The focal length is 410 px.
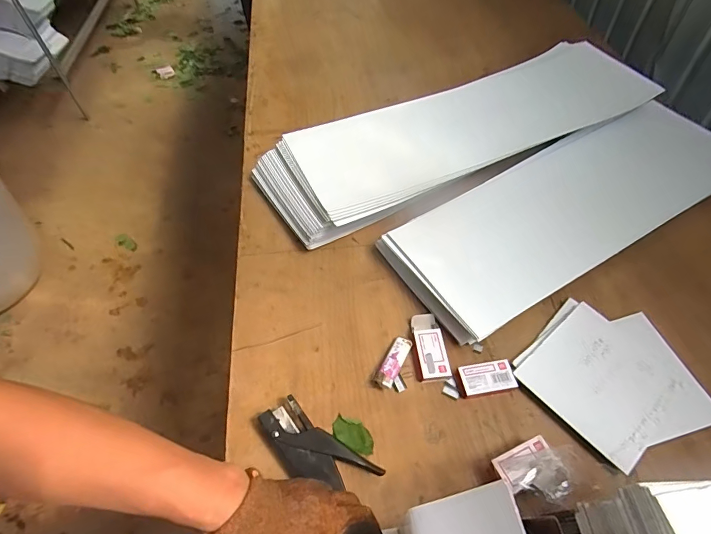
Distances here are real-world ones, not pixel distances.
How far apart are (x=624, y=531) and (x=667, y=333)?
1.321 feet

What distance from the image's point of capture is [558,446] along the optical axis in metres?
0.485

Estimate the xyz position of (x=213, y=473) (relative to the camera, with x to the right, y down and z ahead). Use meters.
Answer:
(-0.118, 0.171, 0.340)

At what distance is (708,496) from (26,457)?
0.460m

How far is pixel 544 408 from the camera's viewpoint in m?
0.513

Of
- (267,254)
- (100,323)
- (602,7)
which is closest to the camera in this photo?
(267,254)

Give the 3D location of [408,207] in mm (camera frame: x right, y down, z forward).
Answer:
(92, -103, 707)

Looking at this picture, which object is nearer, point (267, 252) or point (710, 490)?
point (710, 490)

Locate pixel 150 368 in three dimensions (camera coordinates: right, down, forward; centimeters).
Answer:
(-75.6, 37.3, 150.7)

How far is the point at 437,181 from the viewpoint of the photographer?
685mm

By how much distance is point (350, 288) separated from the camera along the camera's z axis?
0.623 meters

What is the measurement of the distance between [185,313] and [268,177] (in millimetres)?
1092

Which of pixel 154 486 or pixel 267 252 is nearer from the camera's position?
pixel 154 486

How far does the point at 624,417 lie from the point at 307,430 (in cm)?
38.1

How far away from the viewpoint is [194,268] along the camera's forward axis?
68.83 inches

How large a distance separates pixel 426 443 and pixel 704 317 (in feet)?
1.507

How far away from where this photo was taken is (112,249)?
185.2cm

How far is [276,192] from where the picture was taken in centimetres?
71.8

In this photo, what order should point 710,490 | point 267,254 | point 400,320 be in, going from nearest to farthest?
1. point 710,490
2. point 400,320
3. point 267,254

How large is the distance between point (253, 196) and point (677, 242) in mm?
724

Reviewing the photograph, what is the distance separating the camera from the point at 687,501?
262 millimetres

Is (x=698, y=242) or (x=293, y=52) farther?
(x=293, y=52)

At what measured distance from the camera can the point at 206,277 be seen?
1.714 m
